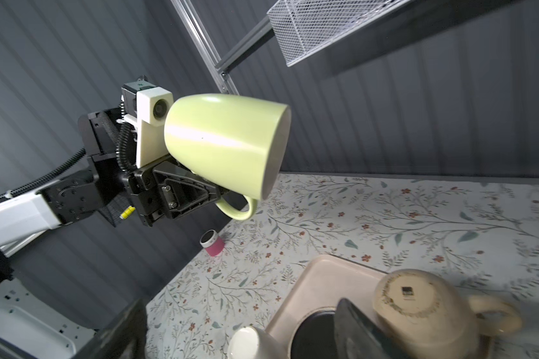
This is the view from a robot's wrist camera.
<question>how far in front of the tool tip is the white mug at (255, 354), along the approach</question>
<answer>103 mm.</answer>
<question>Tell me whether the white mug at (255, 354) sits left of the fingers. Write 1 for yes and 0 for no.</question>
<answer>0</answer>
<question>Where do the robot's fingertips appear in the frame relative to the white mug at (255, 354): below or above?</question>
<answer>Above.</answer>
